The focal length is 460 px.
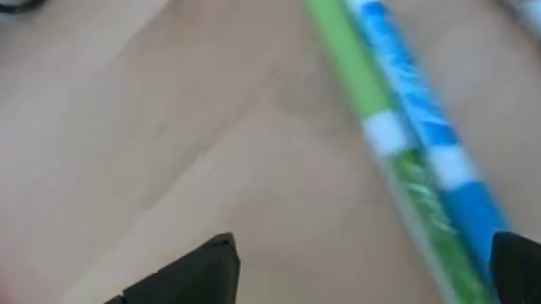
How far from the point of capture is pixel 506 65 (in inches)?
5.20

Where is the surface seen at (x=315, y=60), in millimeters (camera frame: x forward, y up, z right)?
(145, 29, 14)

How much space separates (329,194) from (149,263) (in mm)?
61

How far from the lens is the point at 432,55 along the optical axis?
0.137 meters

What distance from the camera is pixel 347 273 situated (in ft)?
0.435

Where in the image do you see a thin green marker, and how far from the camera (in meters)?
[394,153], 0.130 meters

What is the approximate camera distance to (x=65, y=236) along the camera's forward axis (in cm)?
15.7

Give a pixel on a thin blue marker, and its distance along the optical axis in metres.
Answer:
(421, 123), 0.128 metres

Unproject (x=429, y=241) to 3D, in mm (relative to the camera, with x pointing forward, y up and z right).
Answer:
(127, -26, 46)

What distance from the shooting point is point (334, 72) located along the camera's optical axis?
0.143 m

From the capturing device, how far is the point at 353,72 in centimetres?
13.9

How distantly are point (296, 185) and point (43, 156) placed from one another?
3.48 inches

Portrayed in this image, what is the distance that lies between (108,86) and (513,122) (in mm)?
131

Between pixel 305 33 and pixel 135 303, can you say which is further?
pixel 305 33

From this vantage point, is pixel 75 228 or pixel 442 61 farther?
pixel 75 228

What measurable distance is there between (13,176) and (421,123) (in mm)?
137

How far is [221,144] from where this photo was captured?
14.8 cm

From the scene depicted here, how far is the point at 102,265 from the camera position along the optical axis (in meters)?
0.152

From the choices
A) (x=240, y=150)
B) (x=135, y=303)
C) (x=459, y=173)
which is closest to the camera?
(x=135, y=303)
